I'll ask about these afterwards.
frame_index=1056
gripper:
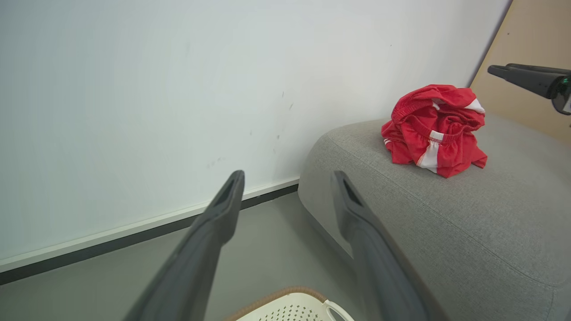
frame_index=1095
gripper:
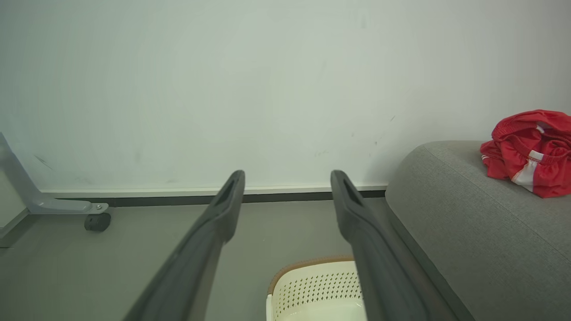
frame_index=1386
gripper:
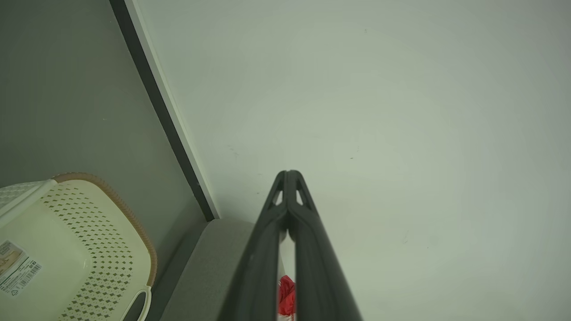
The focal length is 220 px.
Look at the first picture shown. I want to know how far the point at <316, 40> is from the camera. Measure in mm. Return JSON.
{"result_mm": 538}
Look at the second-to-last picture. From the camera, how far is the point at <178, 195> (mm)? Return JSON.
{"result_mm": 685}
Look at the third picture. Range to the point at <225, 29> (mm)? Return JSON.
{"result_mm": 391}
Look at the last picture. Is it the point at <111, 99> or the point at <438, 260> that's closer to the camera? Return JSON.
{"result": "point at <111, 99>"}
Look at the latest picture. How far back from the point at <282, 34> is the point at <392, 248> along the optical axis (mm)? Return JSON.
{"result_mm": 187}
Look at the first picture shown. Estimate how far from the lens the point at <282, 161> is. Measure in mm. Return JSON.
{"result_mm": 697}
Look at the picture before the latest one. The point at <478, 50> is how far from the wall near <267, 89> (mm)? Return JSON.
{"result_mm": 643}
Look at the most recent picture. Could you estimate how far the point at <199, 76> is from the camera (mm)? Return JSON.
{"result_mm": 444}
